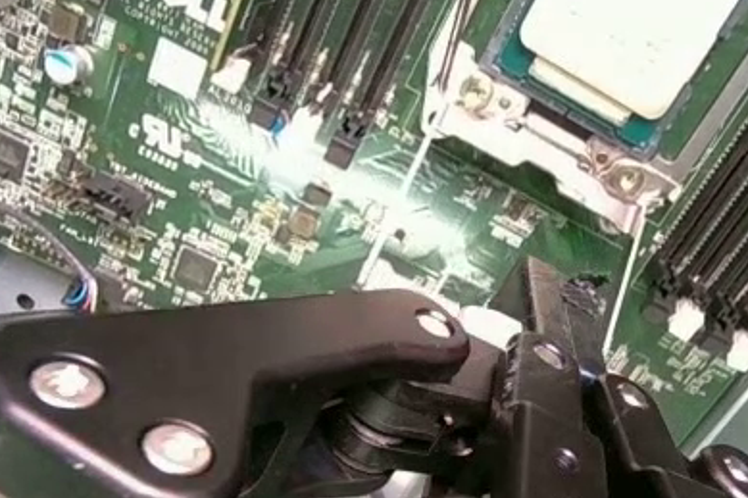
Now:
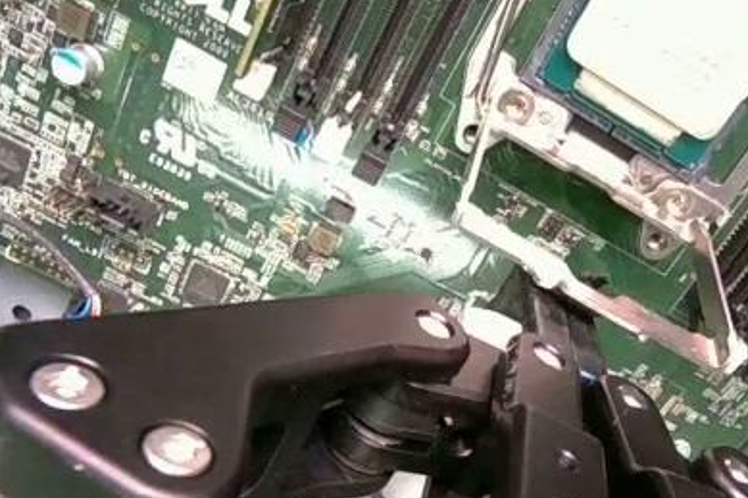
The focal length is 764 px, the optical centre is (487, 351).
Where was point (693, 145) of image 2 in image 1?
[643, 124]
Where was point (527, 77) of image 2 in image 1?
[486, 65]
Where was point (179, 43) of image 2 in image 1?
[163, 42]
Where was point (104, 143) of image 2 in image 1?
[96, 137]
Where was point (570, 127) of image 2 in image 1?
[528, 111]
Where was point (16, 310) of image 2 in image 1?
[20, 299]
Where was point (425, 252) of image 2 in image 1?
[399, 233]
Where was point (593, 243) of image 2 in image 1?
[555, 220]
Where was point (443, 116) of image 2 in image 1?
[409, 104]
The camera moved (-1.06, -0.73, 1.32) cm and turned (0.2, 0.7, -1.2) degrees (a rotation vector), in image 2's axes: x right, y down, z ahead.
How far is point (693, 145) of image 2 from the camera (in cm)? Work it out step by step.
Match in image 1: (643, 124)
Lens distortion: small
With the camera's turn undone = (643, 124) rotated by (-0.2, -0.7, 1.2) degrees = (638, 131)
Shift in x = 638 - 693 = -55 px
Pixels from centre = 638 - 487 = 151 px
Depth = (focal length * move right - pixels from centre * move ahead) / shift = (764 * (-1.06) - 151 * 1.32) / (-55) = (-809.84 - 199.32) / (-55) = -1009.16 / (-55) = 18.3 cm
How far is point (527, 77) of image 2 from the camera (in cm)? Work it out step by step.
Match in image 1: (486, 65)
Lens distortion: small
With the camera's turn undone = (486, 65) rotated by (-0.2, -0.7, 1.2) degrees = (483, 68)
Shift in x = 483 - 527 = -44 px
Pixels from centre = 483 - 487 = -4 px
Depth = (focal length * move right - pixels from centre * move ahead) / shift = (764 * (-1.06) - (-4) * 1.32) / (-44) = (-809.84 - (-5.28)) / (-44) = -804.56 / (-44) = 18.3 cm
